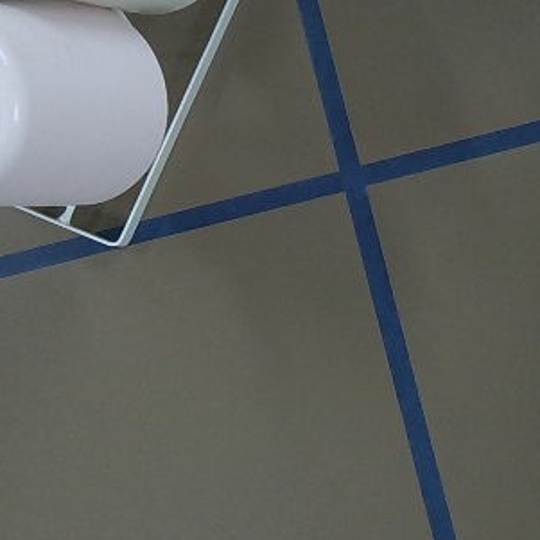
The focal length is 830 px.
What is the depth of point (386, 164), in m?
0.39
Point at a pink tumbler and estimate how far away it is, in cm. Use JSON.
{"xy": [6, 103], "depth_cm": 23.4}
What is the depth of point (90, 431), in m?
0.39
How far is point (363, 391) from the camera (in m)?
0.39
